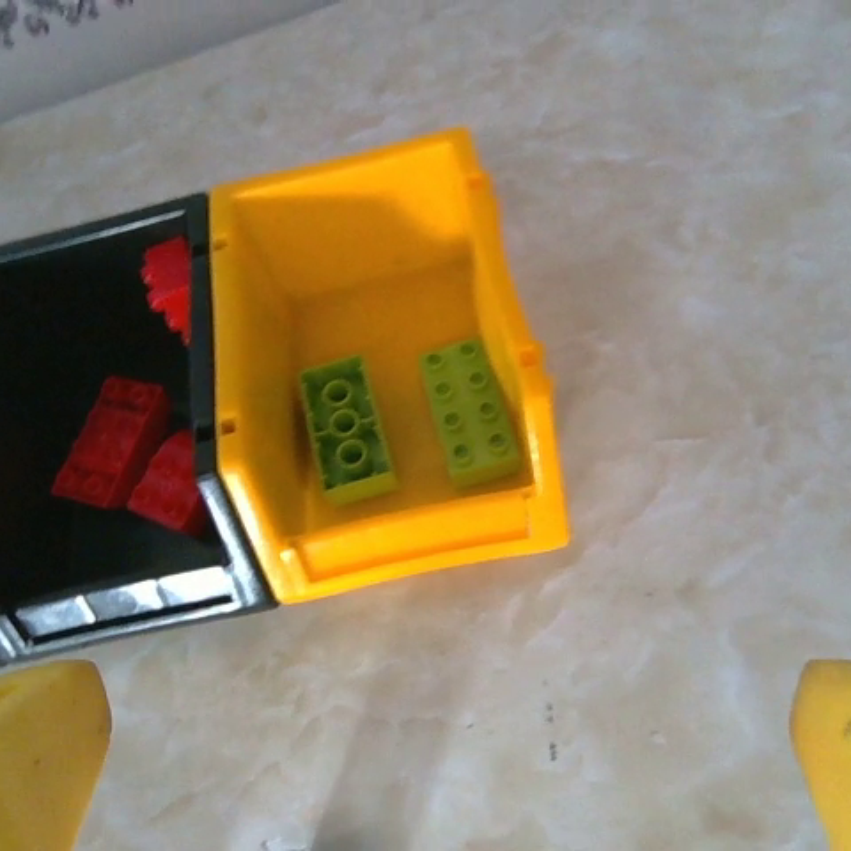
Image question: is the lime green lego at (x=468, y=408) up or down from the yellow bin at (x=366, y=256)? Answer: down
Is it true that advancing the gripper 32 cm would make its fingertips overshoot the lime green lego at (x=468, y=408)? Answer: yes
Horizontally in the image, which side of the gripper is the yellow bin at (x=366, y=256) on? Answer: left
